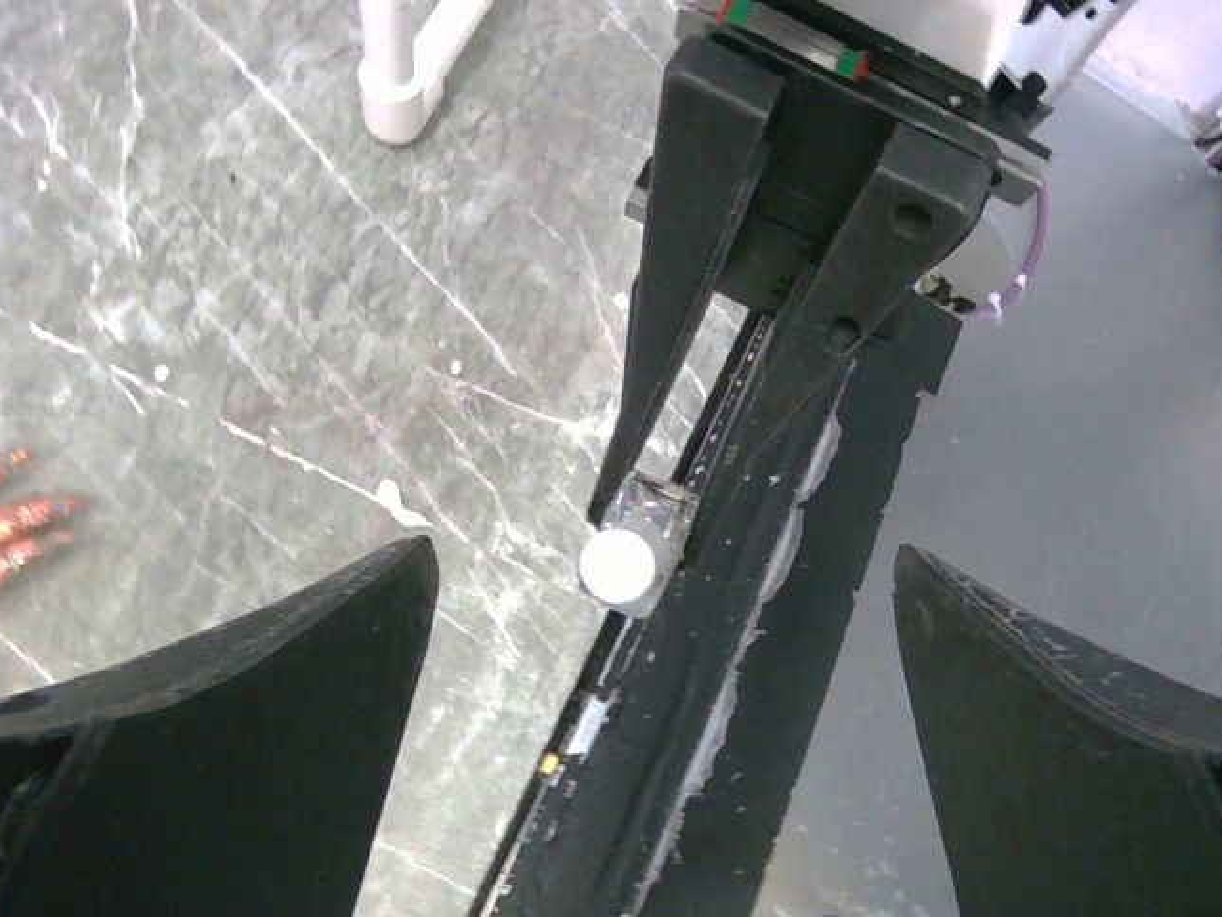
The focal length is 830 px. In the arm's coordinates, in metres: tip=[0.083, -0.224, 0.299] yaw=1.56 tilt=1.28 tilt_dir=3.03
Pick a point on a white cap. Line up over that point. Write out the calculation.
White cap: pixel (619, 554)
Where the gripper would land: (511, 702)
Error right in the picture ≈ 0.004 m
Error up in the picture ≈ 0.016 m
Picture right, in the arm's axes = (cos(yaw), sin(yaw)) = (cos(1.56), sin(1.56)) = (0.011, 1.000)
Picture up, in the arm's axes = (-sin(yaw), cos(yaw)) = (-1.000, 0.011)
Move = error right · picture right + error up · picture up = 0.004 · (0.011, 1.000) + 0.016 · (-1.000, 0.011) = (-0.016, 0.004) m
Goal = tip + move = (0.083, -0.224) + (-0.016, 0.004) = (0.067, -0.220) m
Length of the move = √((-0.016)² + 0.004²) = 0.016 m
Lined up to begin with (within 0.02 m)? 0.016 < 0.02, so yes
